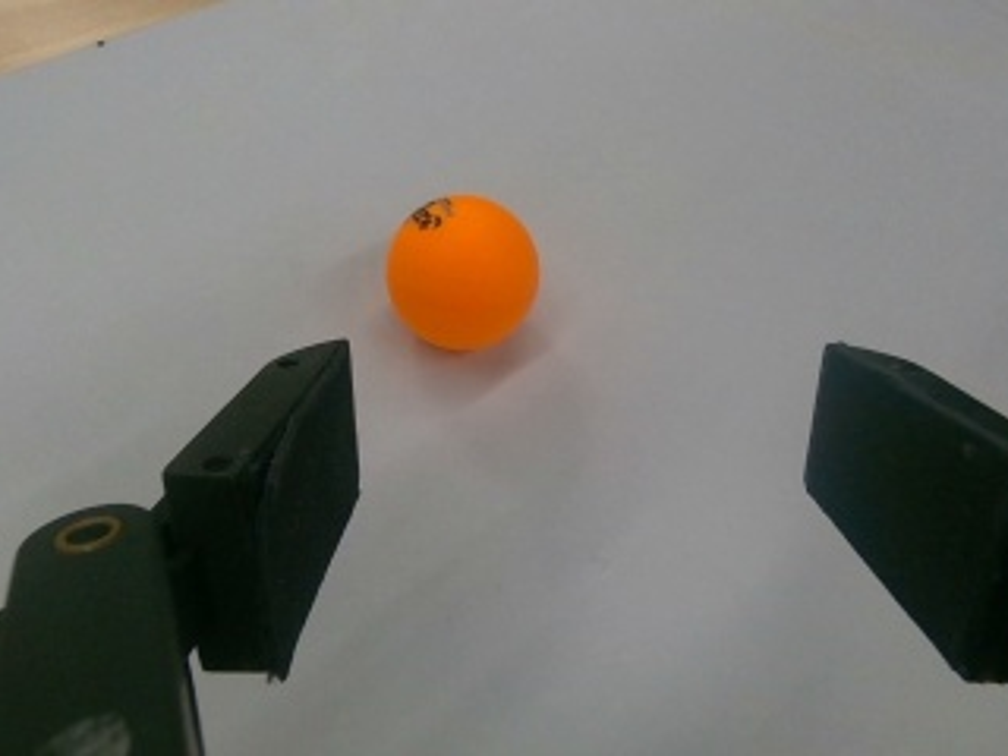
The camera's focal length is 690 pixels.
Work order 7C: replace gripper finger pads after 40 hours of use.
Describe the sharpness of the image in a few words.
Slightly soft and grainy

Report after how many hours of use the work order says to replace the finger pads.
The work order says to replace the finger pads after 40 hours of use.

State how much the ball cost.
The photo can't show what the ball cost, so I can't tell.

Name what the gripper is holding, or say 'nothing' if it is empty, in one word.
Nothing

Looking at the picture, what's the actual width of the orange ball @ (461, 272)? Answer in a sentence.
To fit around the orange ball @ (461, 272), the fingers should spread 3.9 cm.

